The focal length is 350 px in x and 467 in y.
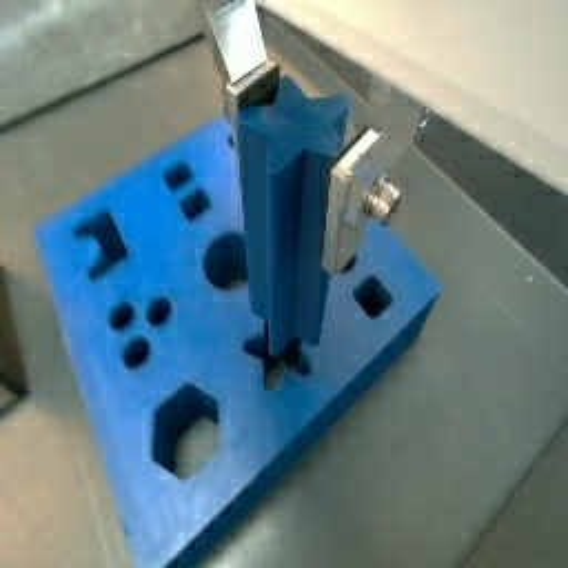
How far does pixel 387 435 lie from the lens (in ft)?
0.81

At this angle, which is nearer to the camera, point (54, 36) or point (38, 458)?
point (38, 458)

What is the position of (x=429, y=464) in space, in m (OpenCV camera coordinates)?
(0.106, 0.095, 0.239)

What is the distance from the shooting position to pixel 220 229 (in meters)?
0.27

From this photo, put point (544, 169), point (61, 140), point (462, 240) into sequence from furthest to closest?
point (61, 140) → point (462, 240) → point (544, 169)

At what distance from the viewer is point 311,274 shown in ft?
0.47

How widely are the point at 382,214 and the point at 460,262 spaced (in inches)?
9.73

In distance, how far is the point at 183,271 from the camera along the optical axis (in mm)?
256

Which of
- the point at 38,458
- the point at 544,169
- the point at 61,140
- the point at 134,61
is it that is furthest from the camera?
the point at 134,61

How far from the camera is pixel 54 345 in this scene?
0.29m

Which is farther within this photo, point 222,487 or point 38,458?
point 38,458

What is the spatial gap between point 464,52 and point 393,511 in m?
0.22

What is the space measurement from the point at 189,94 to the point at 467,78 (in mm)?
425

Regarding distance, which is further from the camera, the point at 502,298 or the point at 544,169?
the point at 502,298

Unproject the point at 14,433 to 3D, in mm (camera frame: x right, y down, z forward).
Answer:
(-199, 85, 259)

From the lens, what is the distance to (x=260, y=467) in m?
0.20

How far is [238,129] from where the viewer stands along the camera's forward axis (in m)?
0.12

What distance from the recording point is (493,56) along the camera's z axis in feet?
0.22

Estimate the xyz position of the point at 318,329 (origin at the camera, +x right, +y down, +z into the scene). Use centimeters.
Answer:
(1.9, 1.6, 16.5)

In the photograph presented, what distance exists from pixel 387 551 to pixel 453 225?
22.8 centimetres

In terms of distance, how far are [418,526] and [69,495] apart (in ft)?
0.78

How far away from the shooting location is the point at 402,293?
0.24 metres

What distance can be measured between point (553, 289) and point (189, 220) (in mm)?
319
